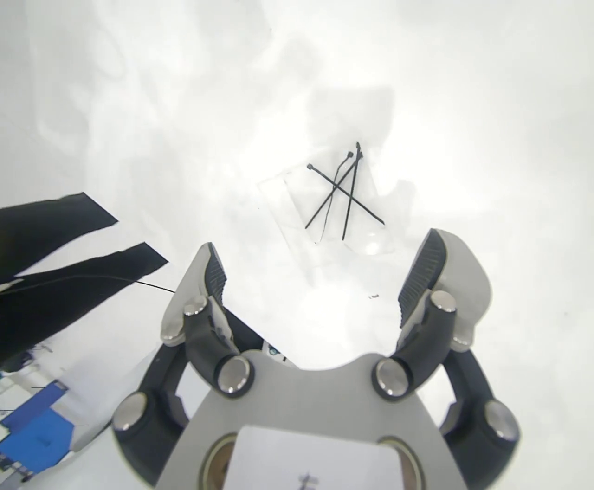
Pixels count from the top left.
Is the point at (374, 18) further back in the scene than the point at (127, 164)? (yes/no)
no
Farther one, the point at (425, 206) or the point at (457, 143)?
point at (425, 206)
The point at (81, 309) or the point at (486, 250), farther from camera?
point at (81, 309)
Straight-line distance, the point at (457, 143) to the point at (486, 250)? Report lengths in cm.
9.8
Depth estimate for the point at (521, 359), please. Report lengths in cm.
21.7
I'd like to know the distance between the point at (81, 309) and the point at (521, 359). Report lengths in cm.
97.8
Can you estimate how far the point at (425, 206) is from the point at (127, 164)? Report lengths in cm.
34.6
